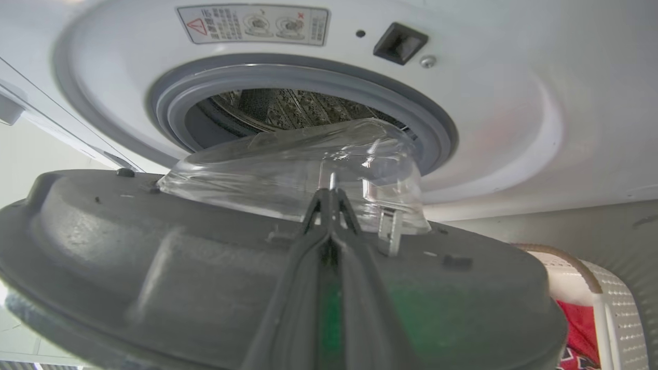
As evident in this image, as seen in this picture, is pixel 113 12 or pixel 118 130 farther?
pixel 118 130

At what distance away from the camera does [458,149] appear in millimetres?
271

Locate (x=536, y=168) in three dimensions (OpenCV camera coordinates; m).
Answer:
(0.207, -0.017, 0.253)

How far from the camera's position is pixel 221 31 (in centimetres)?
14.1

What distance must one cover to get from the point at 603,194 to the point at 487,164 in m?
0.188

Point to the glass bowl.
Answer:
(287, 163)

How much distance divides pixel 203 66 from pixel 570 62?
0.697ft

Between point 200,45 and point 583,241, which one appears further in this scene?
point 583,241

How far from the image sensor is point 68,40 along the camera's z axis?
13.6 cm

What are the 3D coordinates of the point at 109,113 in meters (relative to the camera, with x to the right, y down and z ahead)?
(-0.224, -0.073, 0.251)

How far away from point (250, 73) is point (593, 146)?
272 millimetres

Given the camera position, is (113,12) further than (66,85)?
No

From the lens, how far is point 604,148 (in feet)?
0.651

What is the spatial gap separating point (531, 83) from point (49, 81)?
323mm

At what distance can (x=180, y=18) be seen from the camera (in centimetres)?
13.2

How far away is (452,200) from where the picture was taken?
41.2cm

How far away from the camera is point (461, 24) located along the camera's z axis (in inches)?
4.57

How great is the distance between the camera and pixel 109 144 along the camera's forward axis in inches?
12.12
